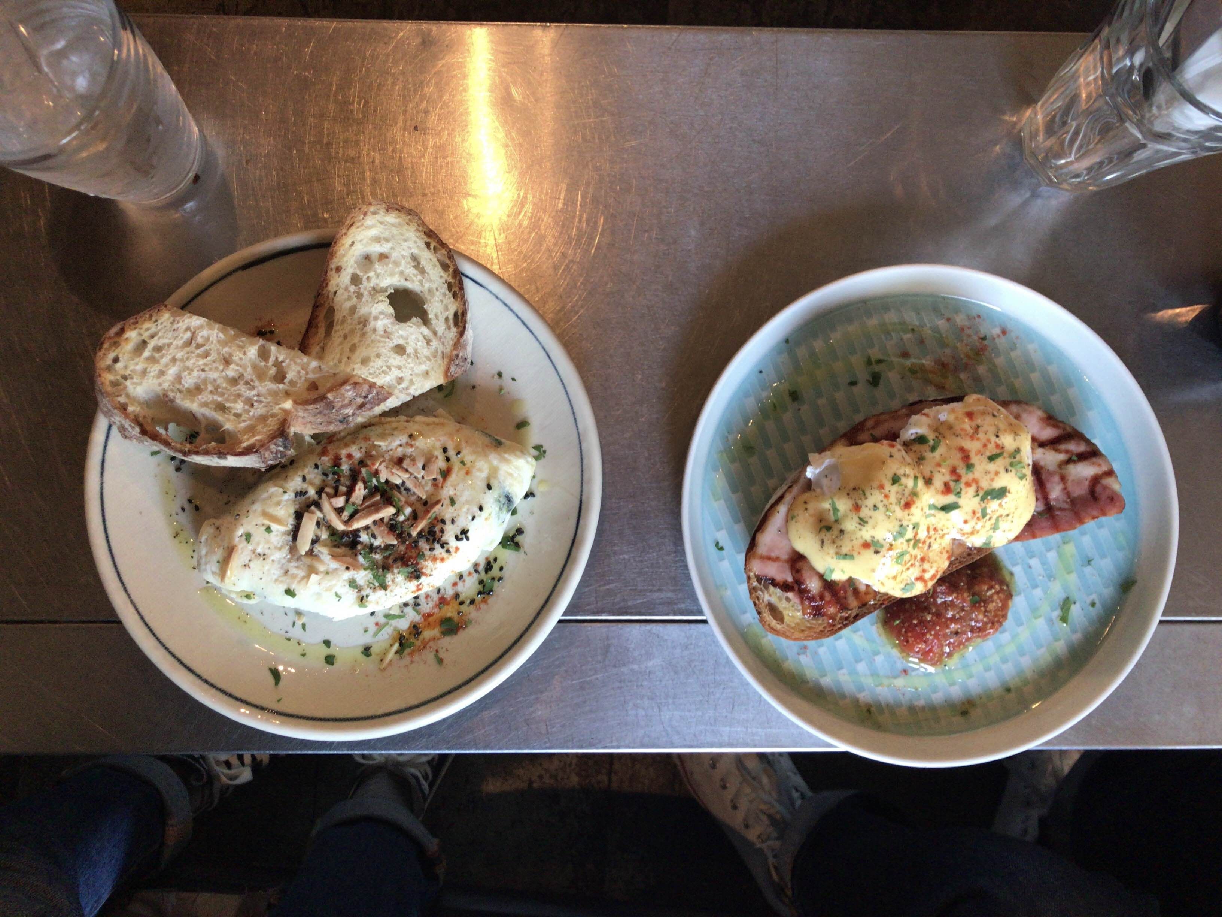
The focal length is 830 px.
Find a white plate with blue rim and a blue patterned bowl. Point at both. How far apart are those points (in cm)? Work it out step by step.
White plate with blue rim: pixel (312, 644), depth ≈ 43.2 cm
Blue patterned bowl: pixel (1050, 574), depth ≈ 45.5 cm
Gap across the image ≈ 39.8 cm
Depth gap = 45.5 − 43.2 = 2.3 cm
Straight-line distance = √(gap across the image² + depth gap²) = √(39.8² + 2.3²) = 39.9 cm
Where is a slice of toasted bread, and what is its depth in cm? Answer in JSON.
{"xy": [219, 390], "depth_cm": 40.4}
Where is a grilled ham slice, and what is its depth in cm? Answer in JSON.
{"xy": [852, 599], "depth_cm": 42.7}
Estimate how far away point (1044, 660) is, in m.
0.452
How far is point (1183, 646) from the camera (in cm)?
46.9
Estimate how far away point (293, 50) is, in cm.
47.5
